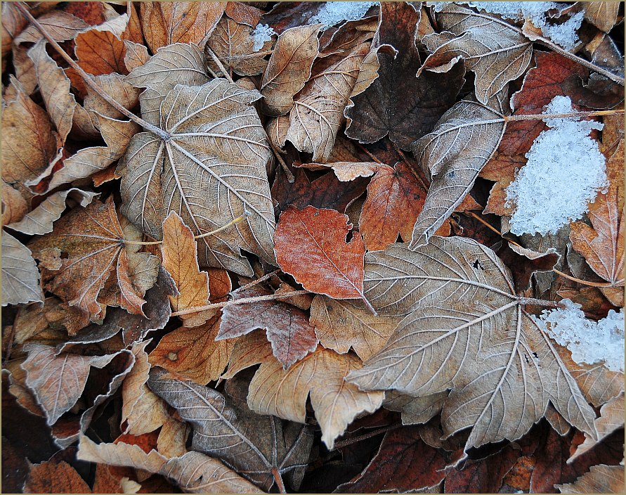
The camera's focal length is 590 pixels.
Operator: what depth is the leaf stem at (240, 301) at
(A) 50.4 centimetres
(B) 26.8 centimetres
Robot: B
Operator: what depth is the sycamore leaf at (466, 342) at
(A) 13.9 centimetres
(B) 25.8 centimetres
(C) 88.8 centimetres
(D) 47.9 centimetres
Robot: B
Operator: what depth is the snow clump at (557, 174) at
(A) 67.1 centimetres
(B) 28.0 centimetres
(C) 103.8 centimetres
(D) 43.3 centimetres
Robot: B
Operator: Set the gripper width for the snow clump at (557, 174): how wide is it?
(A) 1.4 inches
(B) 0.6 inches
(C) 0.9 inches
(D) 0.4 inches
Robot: A
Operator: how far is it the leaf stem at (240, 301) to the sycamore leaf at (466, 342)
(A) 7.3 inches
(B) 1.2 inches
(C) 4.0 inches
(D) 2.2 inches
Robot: C
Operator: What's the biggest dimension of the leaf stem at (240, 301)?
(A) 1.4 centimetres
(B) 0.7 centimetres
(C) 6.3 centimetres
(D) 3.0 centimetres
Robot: C
